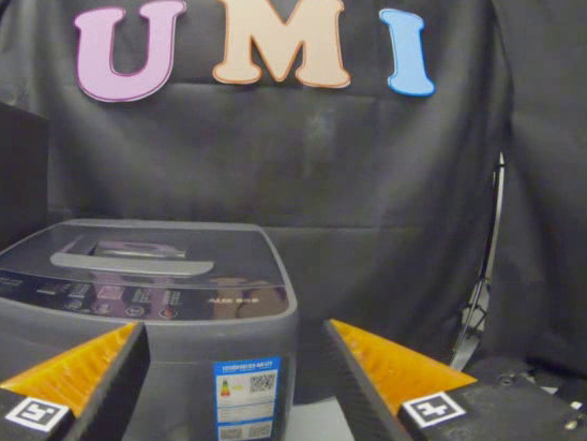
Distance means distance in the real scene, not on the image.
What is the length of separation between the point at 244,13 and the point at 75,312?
0.78m

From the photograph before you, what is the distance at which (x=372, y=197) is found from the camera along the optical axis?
2.815 feet

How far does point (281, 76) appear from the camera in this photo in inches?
29.13

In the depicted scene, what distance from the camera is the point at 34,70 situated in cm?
65.5

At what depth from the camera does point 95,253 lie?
43.2cm

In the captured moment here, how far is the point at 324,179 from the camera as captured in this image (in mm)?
826

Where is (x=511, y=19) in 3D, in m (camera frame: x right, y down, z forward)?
(0.782, -0.726, 0.821)

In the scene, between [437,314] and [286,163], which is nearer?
[286,163]

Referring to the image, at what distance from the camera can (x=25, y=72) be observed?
64.6 cm

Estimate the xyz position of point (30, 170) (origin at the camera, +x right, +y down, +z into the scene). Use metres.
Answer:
(-0.419, -0.083, 0.443)

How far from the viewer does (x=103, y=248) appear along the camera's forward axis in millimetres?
453

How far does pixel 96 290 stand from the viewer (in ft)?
1.09

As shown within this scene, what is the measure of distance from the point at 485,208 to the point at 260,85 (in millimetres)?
800

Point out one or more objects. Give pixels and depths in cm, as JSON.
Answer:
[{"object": "stand", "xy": [488, 268], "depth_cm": 108.9}, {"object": "grey top-loading washing machine", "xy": [180, 322], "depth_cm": 31.4}, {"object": "label", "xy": [244, 400], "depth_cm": 35.6}]

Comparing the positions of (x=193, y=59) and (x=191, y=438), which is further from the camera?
(x=193, y=59)

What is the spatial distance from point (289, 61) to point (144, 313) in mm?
690

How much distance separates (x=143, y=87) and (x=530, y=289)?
1309 millimetres
